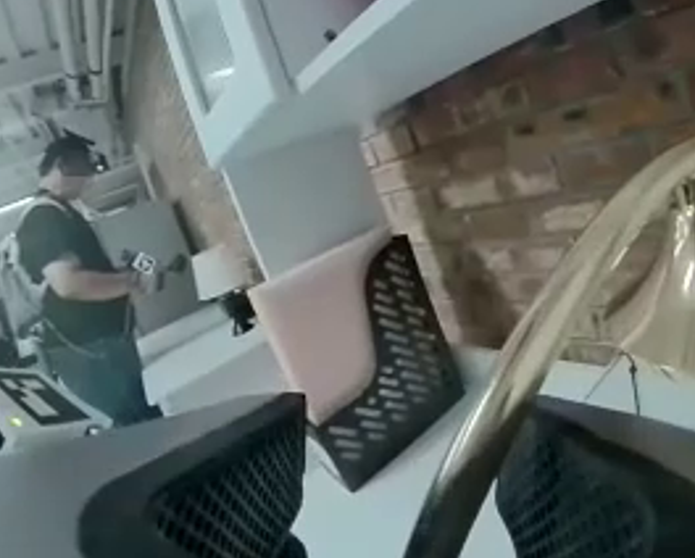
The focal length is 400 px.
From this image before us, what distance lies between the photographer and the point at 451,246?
0.70 m

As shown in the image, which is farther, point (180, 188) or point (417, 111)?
point (180, 188)

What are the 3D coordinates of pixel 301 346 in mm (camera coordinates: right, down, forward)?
(-64, 94, 565)

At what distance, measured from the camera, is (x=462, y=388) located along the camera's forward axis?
690mm

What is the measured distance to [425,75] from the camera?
0.41 m

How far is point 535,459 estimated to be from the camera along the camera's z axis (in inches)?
2.93

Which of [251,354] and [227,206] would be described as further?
[227,206]

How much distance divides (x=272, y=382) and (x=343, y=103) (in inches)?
50.80

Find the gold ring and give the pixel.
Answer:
(543, 351)

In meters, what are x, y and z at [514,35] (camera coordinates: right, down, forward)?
(0.168, -0.246, 0.333)

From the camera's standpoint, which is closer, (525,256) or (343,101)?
(343,101)

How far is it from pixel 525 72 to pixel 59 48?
3.63 metres

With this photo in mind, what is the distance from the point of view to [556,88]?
409 millimetres

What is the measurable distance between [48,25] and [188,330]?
2397mm

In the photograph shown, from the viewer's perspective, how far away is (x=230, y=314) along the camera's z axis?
1712mm

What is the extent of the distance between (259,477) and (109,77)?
11.592 feet

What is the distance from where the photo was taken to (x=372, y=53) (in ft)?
0.84

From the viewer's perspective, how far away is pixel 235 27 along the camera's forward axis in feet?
1.01
